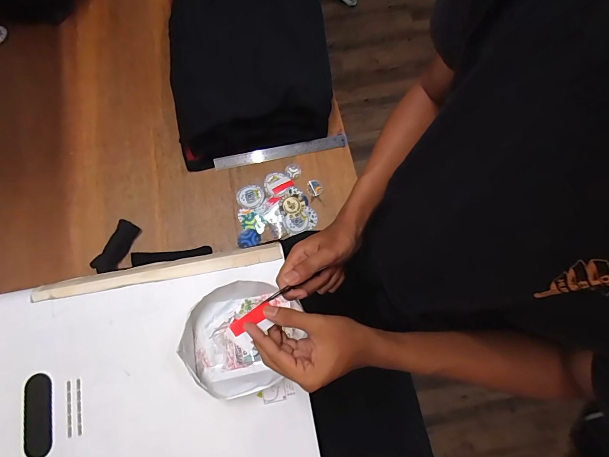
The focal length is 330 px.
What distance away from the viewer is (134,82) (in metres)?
0.87

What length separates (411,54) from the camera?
1.83 meters

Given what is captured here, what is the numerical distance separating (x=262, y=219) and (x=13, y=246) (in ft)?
1.92

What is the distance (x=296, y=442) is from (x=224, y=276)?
289mm

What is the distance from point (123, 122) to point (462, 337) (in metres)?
0.87

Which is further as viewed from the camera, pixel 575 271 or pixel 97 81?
pixel 97 81

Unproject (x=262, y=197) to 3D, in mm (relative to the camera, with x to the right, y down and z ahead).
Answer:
(-101, -73, 772)

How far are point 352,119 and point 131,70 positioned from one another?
112.6 cm

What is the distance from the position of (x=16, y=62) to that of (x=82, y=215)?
0.47 meters

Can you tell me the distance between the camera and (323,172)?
2.622 feet

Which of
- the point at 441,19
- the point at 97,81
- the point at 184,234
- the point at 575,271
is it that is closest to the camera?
the point at 575,271

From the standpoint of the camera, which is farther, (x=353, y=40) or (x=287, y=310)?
(x=353, y=40)

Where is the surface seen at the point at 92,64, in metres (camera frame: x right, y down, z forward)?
(-0.559, -0.432, 0.858)

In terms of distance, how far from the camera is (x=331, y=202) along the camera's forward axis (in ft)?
2.57

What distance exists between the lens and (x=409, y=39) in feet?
6.07

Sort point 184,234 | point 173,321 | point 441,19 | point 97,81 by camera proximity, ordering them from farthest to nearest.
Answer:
1. point 97,81
2. point 184,234
3. point 173,321
4. point 441,19

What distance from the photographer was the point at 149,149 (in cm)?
80.5

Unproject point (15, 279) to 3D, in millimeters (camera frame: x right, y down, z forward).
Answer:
(-665, 118, 749)

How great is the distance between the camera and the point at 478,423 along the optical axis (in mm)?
1360

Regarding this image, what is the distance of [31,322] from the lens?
547mm

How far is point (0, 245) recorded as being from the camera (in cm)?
77.2

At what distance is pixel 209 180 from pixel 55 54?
1.806 ft

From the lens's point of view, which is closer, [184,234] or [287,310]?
[287,310]
